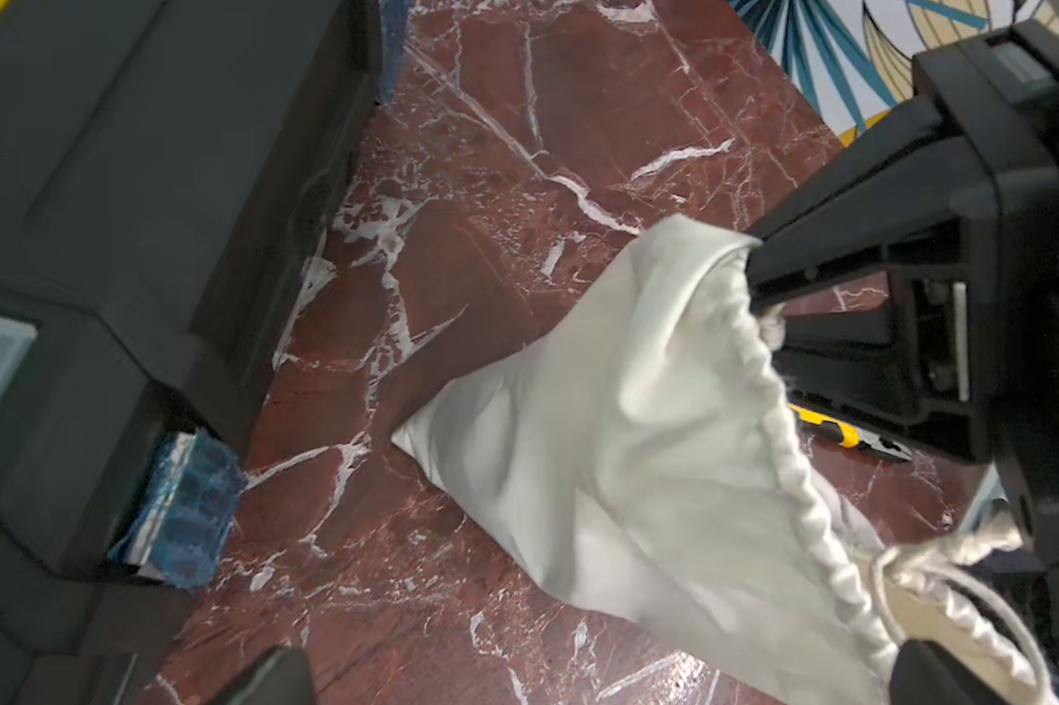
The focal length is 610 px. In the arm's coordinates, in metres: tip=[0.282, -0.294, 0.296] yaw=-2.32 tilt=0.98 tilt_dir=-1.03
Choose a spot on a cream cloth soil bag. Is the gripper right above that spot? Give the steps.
Cream cloth soil bag: at (616, 448)
Where the gripper would land: (399, 648)
Offset right in the picture ≈ 0.024 m
Offset up in the picture ≈ 0.047 m
Picture right, in the arm's axes = (cos(yaw), sin(yaw)) = (cos(-2.32), sin(-2.32)) = (-0.681, -0.732)
Picture up, in the arm's axes = (-sin(yaw), cos(yaw)) = (0.732, -0.681)
Move = offset right × picture right + offset up × picture up = 0.024 × (-0.681, -0.732) + 0.047 × (0.732, -0.681) = (0.018, -0.050) m
Target = tip + move = (0.282, -0.294) + (0.018, -0.050) = (0.300, -0.344) m
Distance to move = √(0.018² + (-0.050)²) = 0.053 m
Lined up (within 0.02 m)? 0.053 ≥ 0.02, so no
